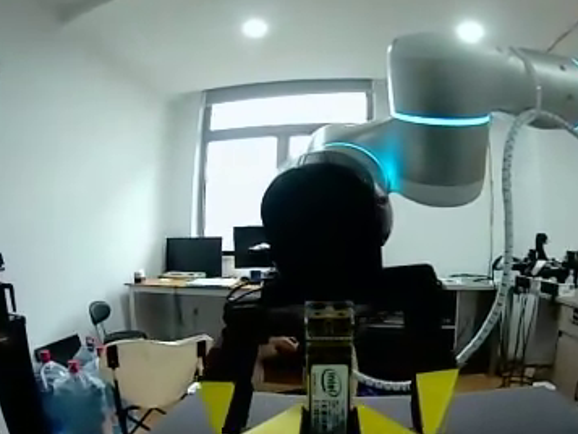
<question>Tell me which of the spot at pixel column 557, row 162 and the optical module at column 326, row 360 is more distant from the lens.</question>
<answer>I think the spot at pixel column 557, row 162.</answer>
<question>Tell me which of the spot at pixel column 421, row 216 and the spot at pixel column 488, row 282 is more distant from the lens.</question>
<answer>I think the spot at pixel column 421, row 216.</answer>
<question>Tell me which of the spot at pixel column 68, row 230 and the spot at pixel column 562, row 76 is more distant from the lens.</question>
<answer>I think the spot at pixel column 68, row 230.</answer>
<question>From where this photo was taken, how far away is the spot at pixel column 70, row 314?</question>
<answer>It's 1.97 m away.</answer>
